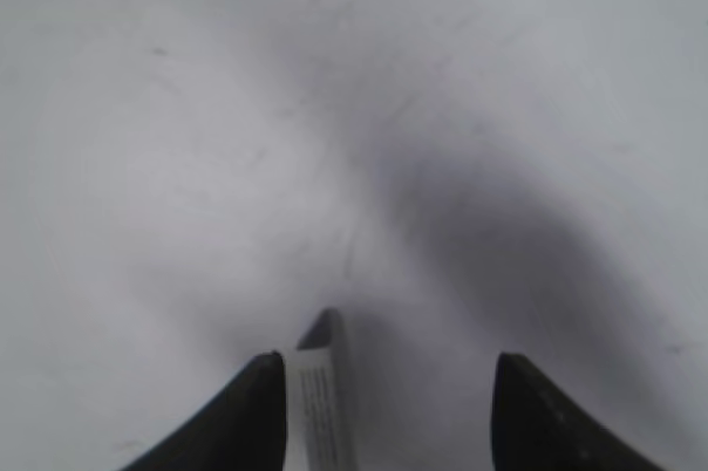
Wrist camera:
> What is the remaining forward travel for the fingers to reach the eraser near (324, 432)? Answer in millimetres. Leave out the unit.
40
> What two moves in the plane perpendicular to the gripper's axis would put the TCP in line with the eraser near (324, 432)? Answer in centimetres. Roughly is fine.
left by 2 / down by 4
